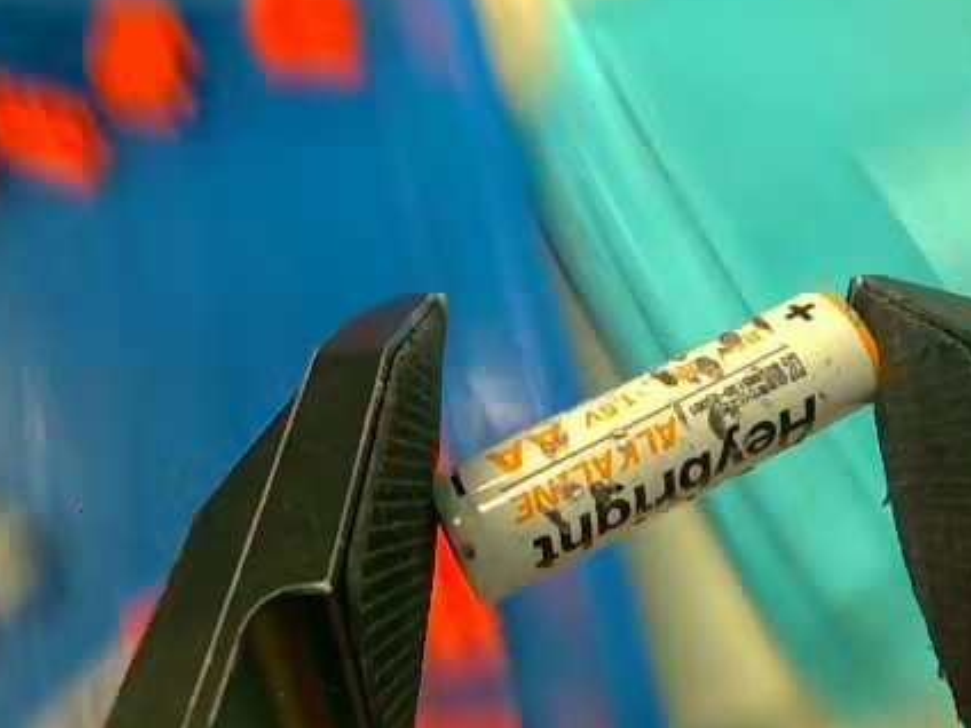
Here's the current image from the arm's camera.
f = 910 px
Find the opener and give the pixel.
I'd need a view that shows the opener, and this one doesn't.
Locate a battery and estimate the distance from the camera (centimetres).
[658, 445], 9 centimeters
